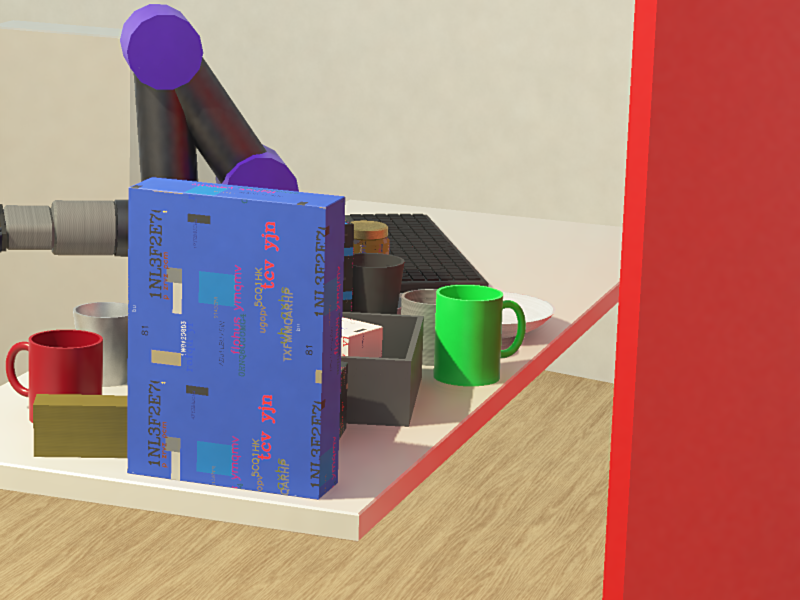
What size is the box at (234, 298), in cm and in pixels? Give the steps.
Physical size ≈ 30.3 cm
Opposite edges: (229, 487), (237, 186)
Size in the image = sqrt((237 - 229)^2 + (487 - 186)^2) = 301 px
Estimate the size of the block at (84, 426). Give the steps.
Physical size ≈ 9.6 cm
Opposite edges: (33, 426), (126, 426)
Size in the image = 126 - 33 = 93 px
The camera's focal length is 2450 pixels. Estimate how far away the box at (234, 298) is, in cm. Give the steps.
Depth = focal length * physical size / size in the image = 2450 * 30.3 / 301 = 246.6 cm
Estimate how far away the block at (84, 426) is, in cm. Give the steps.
Depth = focal length * physical size / size in the image = 2450 * 9.6 / 93 = 252.9 cm
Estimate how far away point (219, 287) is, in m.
2.415
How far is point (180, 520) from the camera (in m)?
4.989
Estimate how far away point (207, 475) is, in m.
2.466
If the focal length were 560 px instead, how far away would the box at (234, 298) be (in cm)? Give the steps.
Depth = focal length * physical size / size in the image = 560 * 30.3 / 301 = 56.4 cm
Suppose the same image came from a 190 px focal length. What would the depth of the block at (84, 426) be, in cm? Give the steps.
Depth = focal length * physical size / size in the image = 190 * 9.6 / 93 = 19.6 cm
